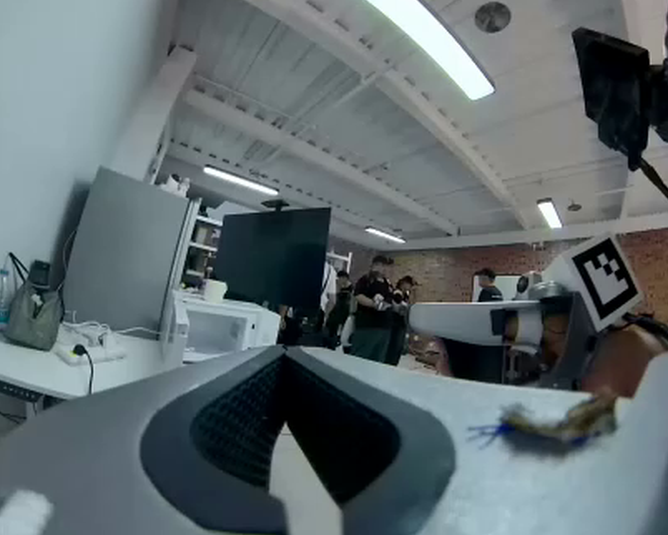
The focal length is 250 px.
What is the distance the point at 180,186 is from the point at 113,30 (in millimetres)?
912

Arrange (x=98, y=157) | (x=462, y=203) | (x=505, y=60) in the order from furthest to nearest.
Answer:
(x=462, y=203) > (x=505, y=60) > (x=98, y=157)

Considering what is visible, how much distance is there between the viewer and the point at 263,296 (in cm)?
180.3

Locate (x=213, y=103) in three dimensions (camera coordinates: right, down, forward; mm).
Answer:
(-1253, -1694, 2079)

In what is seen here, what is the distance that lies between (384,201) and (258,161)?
7.446 ft

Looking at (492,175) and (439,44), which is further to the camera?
(492,175)

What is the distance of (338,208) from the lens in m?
4.620

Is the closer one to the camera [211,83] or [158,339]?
[158,339]

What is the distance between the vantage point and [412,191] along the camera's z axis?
3794 millimetres

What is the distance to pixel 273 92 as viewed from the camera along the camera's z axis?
6.470 ft

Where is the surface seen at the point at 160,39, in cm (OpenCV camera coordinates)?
(-111.3, -144.9, 97.0)

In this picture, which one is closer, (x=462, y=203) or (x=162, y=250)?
(x=162, y=250)

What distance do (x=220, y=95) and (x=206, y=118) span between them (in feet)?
1.860

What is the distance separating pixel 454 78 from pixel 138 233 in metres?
1.928

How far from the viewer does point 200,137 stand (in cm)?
290.6

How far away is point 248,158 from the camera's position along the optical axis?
339.8 centimetres

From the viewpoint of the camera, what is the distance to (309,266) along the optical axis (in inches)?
64.13

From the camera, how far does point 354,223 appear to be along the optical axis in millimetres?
4590

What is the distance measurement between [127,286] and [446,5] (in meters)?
2.381

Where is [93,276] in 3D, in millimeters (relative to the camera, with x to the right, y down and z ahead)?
(-1041, 86, 828)

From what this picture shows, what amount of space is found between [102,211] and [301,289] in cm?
120.7

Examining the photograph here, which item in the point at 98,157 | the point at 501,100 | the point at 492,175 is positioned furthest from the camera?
the point at 492,175

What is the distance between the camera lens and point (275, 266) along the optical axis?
5.843 ft
